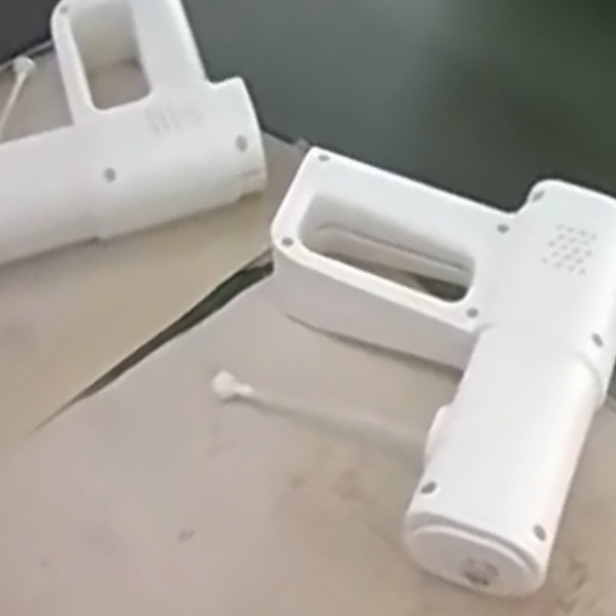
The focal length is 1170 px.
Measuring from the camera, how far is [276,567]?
548 millimetres

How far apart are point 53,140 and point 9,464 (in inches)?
7.48

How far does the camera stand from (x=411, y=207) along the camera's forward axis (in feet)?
2.065

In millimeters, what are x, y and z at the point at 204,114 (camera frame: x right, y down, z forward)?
(-57, -107, 646)

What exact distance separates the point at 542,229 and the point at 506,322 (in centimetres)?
6.0

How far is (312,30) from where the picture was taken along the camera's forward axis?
1119mm

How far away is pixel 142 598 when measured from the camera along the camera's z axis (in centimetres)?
53.7

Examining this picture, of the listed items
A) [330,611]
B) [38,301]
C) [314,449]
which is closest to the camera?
[330,611]

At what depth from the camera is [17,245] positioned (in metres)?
0.659

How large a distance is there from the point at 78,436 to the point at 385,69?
0.598 metres

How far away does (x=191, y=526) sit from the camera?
558 mm

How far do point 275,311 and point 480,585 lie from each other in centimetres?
19.0

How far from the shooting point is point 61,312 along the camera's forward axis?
25.84 inches

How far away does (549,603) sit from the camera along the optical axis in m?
0.535

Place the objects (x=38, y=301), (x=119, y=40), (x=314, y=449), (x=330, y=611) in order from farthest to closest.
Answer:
(x=119, y=40), (x=38, y=301), (x=314, y=449), (x=330, y=611)

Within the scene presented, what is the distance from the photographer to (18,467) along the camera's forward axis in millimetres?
586

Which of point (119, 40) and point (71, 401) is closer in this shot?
point (71, 401)

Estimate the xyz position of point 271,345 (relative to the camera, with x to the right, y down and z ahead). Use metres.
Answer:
(-0.019, 0.020, 0.620)

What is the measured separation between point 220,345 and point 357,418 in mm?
89

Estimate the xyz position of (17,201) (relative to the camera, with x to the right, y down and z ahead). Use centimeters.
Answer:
(-16.2, -6.0, 64.4)

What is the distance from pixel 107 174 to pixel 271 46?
0.518 metres

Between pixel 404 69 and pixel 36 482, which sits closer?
pixel 36 482
